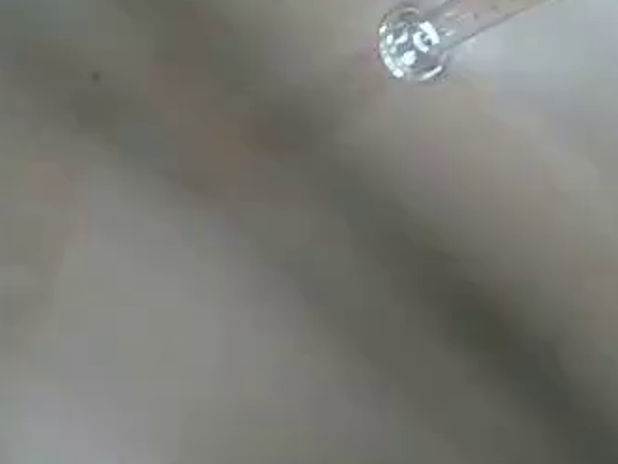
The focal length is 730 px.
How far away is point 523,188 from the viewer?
22.99 inches

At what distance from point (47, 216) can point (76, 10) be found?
125mm

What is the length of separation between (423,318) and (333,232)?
9.5cm

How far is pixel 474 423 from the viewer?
539mm

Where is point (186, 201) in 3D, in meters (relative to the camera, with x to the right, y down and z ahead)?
(-0.076, -0.019, 0.455)

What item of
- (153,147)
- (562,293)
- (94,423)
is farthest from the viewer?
(562,293)

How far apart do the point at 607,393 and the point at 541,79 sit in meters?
0.267

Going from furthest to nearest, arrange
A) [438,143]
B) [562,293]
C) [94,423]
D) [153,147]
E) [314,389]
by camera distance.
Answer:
[562,293], [438,143], [314,389], [153,147], [94,423]

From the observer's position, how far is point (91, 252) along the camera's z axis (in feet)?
1.394

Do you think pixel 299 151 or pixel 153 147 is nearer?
pixel 153 147

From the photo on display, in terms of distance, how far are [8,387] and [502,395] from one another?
353mm

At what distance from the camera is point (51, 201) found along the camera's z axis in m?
0.417

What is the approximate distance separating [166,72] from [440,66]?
0.707 feet

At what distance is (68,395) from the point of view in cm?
41.0

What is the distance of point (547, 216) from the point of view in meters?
0.593

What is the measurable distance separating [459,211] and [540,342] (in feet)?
0.416

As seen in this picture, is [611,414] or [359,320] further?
[611,414]

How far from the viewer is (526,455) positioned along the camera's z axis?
0.558 meters

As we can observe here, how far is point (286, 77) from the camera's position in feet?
1.628

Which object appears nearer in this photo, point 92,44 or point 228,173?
point 92,44

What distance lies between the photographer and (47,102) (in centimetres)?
42.2

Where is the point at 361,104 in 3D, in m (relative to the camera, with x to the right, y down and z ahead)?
(0.037, -0.090, 0.522)

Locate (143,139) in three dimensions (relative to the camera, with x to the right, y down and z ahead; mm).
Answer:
(-101, -56, 446)
